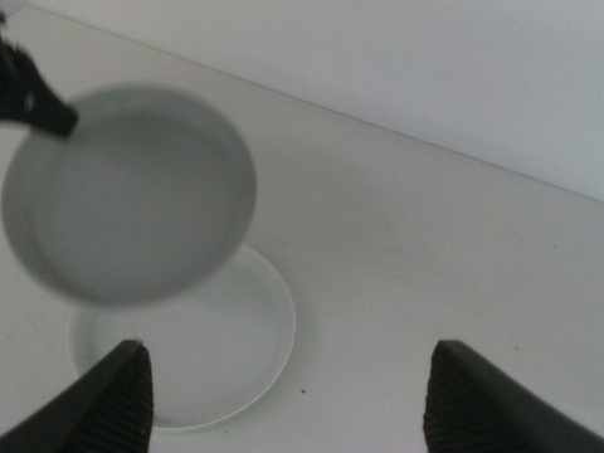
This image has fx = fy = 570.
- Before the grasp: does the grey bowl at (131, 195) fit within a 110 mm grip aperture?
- Nope.
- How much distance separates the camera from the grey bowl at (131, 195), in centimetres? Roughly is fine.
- 44 cm or so.
